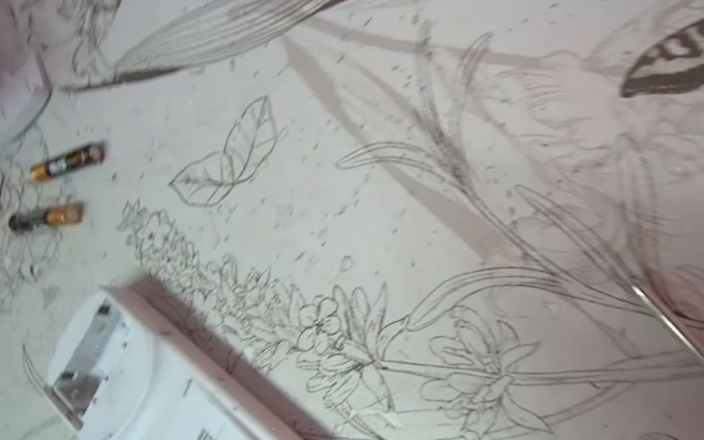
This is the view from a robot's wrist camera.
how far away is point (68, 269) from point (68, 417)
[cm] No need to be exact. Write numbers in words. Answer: eight centimetres
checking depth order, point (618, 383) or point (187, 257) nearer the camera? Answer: point (618, 383)
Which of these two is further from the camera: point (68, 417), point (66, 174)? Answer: point (66, 174)
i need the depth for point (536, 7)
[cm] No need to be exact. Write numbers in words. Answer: twenty centimetres
